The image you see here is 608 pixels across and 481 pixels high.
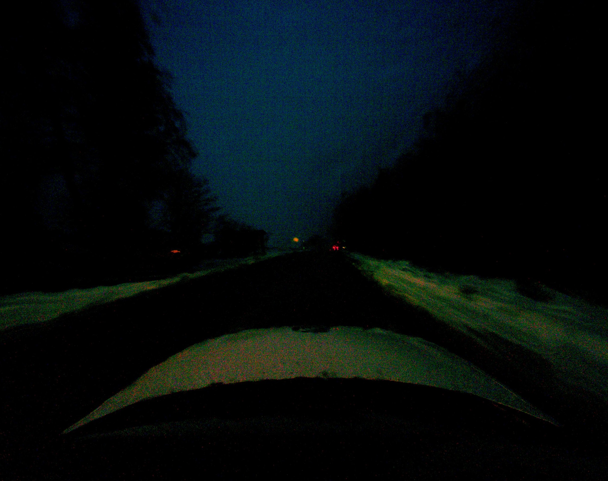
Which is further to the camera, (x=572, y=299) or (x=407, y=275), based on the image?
(x=407, y=275)

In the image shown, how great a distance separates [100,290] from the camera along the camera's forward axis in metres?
7.08

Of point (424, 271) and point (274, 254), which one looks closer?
point (424, 271)

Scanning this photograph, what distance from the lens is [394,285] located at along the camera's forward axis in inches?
251

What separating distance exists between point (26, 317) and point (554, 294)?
10.7m

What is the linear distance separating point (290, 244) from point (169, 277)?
117ft

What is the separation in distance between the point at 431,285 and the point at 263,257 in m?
17.5

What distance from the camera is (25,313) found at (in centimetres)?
478

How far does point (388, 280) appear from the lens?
7.37 metres

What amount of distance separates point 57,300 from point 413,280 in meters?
10.3

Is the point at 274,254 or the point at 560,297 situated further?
the point at 274,254

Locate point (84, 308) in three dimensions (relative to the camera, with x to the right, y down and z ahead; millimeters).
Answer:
(-5193, 1580, 5267)

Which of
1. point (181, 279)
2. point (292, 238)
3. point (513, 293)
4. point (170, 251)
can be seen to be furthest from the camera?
point (292, 238)

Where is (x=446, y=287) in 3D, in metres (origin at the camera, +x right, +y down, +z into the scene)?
(3.65, 1.27, 6.02)

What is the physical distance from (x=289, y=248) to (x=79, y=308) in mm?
39909

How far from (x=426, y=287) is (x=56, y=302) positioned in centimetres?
958

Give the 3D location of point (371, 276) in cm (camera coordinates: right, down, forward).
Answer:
(234, 137, 843)

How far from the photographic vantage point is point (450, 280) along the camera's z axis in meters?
6.64

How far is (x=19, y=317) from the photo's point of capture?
4.59m

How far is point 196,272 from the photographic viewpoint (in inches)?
436

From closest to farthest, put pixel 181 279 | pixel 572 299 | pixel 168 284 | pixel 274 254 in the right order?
pixel 572 299 → pixel 168 284 → pixel 181 279 → pixel 274 254

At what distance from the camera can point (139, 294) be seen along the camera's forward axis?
6.47 metres

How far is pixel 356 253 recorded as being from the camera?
22.9 meters
